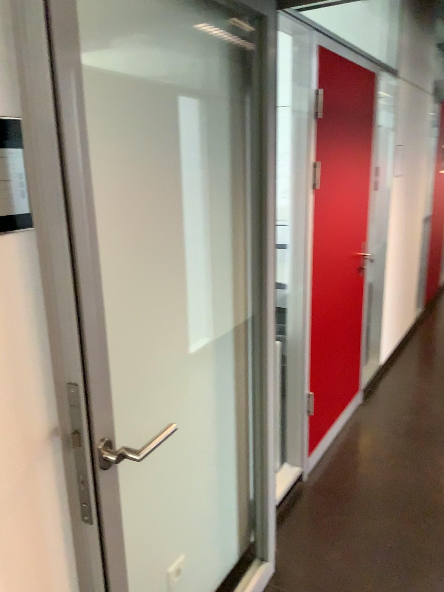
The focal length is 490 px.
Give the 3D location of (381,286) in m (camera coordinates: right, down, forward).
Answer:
(1.21, -0.02, 3.72)

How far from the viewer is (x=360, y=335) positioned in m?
3.45

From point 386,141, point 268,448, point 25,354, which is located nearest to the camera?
point 25,354

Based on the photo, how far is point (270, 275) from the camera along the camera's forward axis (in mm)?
1724

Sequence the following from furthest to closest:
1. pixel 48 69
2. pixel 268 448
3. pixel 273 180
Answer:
pixel 268 448 > pixel 273 180 > pixel 48 69

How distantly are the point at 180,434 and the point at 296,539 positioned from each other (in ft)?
3.18

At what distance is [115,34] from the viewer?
3.71ft

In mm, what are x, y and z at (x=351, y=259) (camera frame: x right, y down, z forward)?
(786, -184, 2963)

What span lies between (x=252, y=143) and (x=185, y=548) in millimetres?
1401

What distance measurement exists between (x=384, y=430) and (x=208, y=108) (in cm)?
234

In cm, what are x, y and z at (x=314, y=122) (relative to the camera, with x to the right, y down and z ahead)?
(42, -76, 223)

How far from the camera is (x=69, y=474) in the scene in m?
1.05

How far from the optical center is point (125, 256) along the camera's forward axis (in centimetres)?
124

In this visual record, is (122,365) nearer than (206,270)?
Yes

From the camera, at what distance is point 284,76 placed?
79.6 inches

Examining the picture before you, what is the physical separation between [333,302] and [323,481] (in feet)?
3.14

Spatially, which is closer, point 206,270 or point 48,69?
point 48,69

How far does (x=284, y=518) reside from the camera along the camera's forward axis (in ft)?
7.47

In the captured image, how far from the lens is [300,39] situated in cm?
206

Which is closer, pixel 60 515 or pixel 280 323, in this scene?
pixel 60 515

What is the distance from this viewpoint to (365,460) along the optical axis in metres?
2.73

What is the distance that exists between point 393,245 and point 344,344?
126 cm

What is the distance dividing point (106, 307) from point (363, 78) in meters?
2.29
